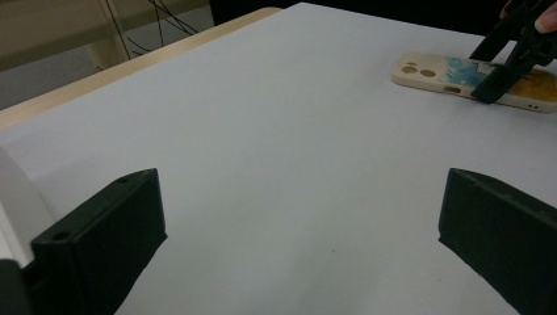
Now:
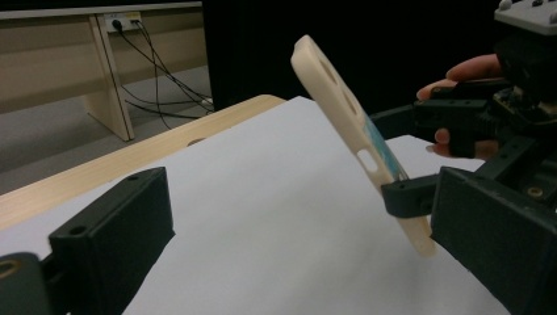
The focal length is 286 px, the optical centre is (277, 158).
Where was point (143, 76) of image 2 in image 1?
[145, 21]
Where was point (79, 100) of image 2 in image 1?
[86, 55]
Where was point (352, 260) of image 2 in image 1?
[350, 114]
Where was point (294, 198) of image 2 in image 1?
[298, 77]
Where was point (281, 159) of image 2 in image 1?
[284, 51]
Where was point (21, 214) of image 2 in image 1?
[58, 106]
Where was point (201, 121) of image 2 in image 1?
[206, 32]
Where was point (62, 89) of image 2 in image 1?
[68, 38]
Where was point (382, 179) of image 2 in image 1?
moved
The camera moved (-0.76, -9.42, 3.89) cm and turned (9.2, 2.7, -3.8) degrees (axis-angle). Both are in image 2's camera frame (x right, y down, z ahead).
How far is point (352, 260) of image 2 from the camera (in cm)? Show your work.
Same point in image 1: (350, 114)
Lens distortion: small
With the camera's turn undone = (350, 114) rotated by (-9.2, -2.7, 3.8) degrees = (336, 165)
Disparity in y = 165 - 260 = -95 px
Pixels from centre = 165 - 158 = 7 px
Depth = (focal length * move down - pixels from centre * move ahead) / disparity = (286 * (-9.42) - 7 * 3.89) / (-95) = (-2694.12 - 27.23) / (-95) = -2721.35 / (-95) = 28.6 cm
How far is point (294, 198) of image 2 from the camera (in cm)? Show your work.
Same point in image 1: (298, 77)
Lens distortion: small
With the camera's turn undone = (298, 77) rotated by (-9.2, -2.7, 3.8) degrees = (288, 126)
Disparity in y = 126 - 198 = -72 px
Pixels from centre = 126 - 158 = -32 px
Depth = (focal length * move down - pixels from centre * move ahead) / disparity = (286 * (-9.42) - (-32) * 3.89) / (-72) = (-2694.12 - (-124.48)) / (-72) = -2569.64 / (-72) = 35.7 cm
